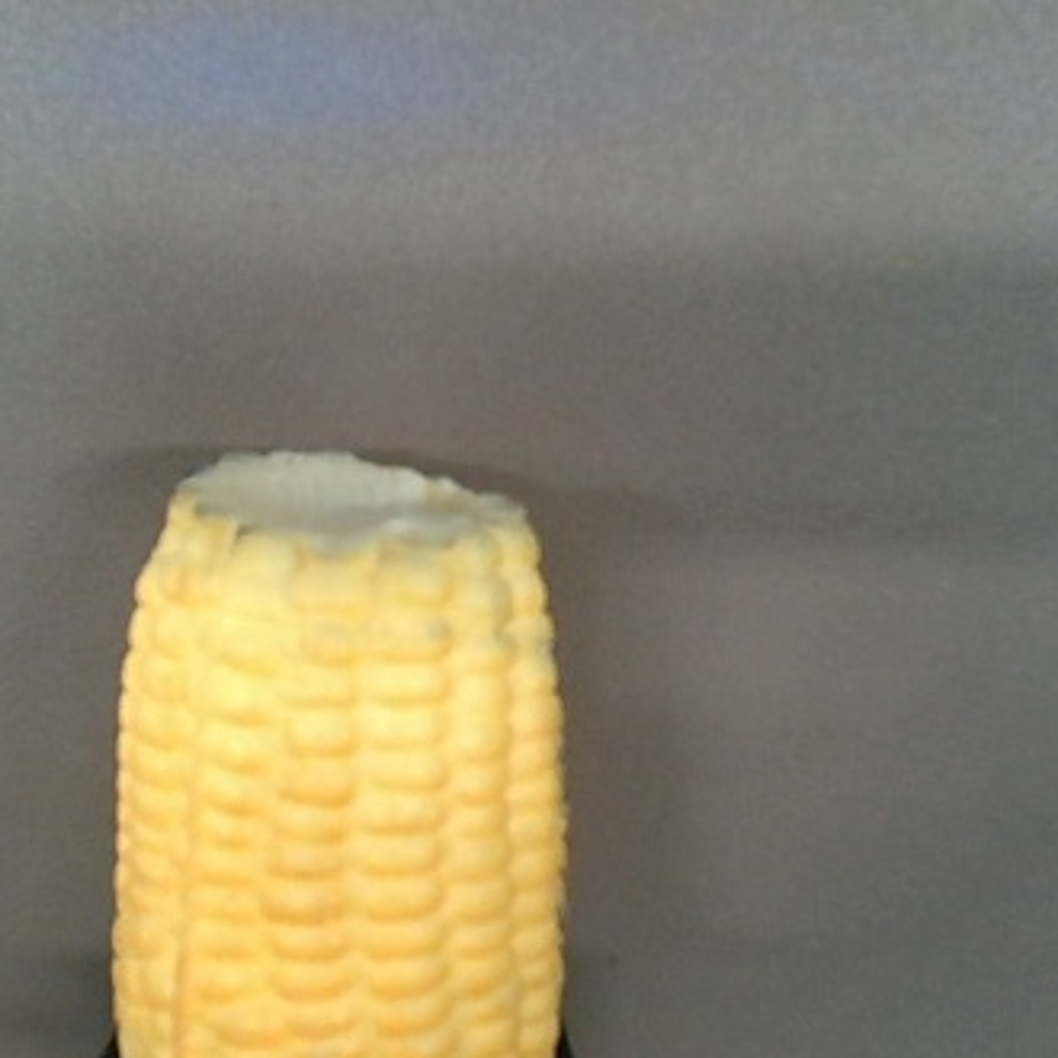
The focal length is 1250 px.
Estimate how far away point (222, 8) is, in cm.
11.8
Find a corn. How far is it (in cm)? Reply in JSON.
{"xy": [338, 886], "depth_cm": 11.5}
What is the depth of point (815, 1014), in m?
0.15
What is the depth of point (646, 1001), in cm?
15.4
